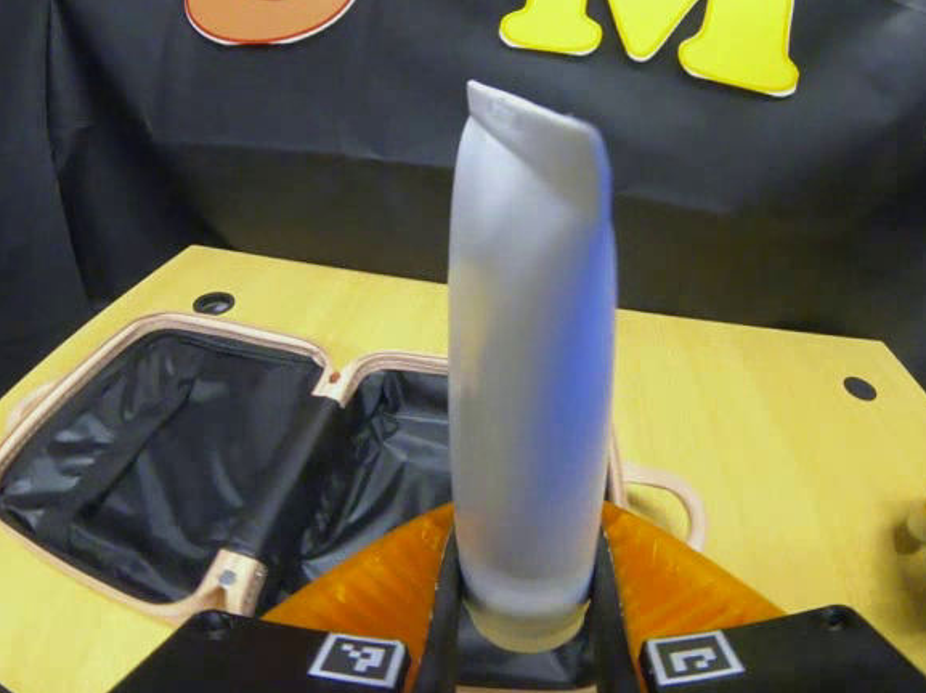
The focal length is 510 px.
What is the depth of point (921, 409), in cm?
50.7
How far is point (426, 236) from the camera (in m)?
0.607
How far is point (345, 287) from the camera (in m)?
0.609
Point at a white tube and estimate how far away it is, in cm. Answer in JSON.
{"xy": [533, 239], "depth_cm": 7.7}
